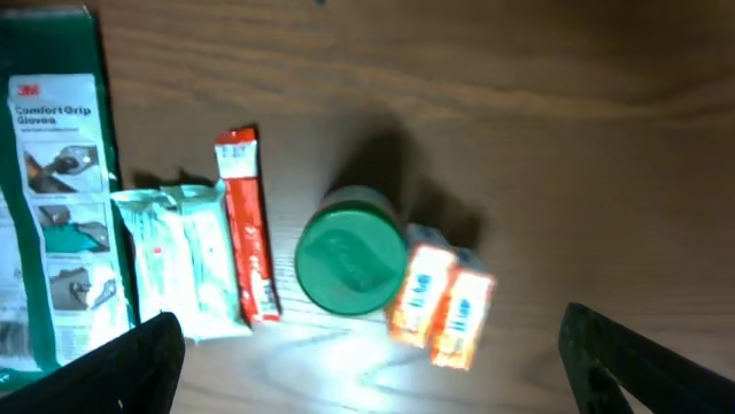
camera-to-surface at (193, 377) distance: 12.9 in.
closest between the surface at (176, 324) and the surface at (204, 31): The surface at (176, 324).
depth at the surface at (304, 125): 11.1 in.
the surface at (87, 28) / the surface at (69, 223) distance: 5.7 in.
